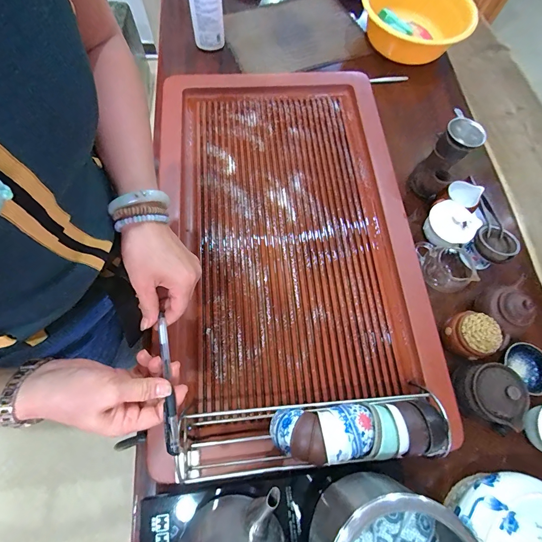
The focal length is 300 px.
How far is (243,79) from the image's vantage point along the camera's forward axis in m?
0.736

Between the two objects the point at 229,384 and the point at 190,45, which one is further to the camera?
the point at 190,45

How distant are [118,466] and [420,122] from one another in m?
1.401

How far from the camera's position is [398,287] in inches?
21.29

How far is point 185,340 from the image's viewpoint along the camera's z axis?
505 mm

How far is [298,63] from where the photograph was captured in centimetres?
80.0

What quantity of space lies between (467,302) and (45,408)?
0.646m

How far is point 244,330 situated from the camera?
50.8 centimetres

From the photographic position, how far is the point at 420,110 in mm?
803

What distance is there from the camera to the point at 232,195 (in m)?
0.595

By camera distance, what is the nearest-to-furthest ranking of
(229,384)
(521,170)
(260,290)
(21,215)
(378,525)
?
1. (21,215)
2. (378,525)
3. (229,384)
4. (260,290)
5. (521,170)

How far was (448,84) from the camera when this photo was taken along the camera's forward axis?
2.654 feet

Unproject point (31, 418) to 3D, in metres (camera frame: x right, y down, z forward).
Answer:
(-0.209, 0.129, 0.265)

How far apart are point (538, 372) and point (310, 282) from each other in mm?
422

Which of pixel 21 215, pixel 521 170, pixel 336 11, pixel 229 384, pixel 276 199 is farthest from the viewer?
pixel 521 170

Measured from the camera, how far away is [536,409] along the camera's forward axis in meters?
0.511

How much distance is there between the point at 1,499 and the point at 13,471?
3.33 inches

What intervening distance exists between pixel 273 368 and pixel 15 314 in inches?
13.53

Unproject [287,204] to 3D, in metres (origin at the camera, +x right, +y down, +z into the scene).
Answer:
(0.033, -0.129, 0.594)

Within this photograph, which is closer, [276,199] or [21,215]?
[21,215]

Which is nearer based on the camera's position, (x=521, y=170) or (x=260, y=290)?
(x=260, y=290)

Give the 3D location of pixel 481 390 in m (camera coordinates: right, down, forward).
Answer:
(0.317, 0.180, 0.457)
